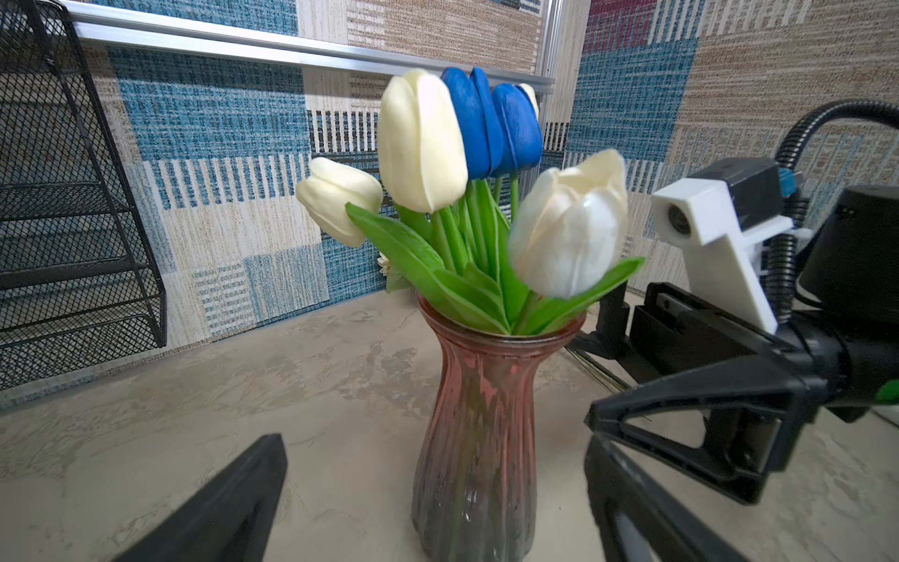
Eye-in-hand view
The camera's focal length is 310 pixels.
Input: how much do we shift the wrist sideways to center the fingers on the long leaf @ <554, 317>
A rough figure will do. Write numbers in words.
Output: Right: six centimetres
Input: Moving forward 13 centimetres along where it's aimed, does the hand stay short of the long leaf @ <554, 317>? (Y/N)
Output: N
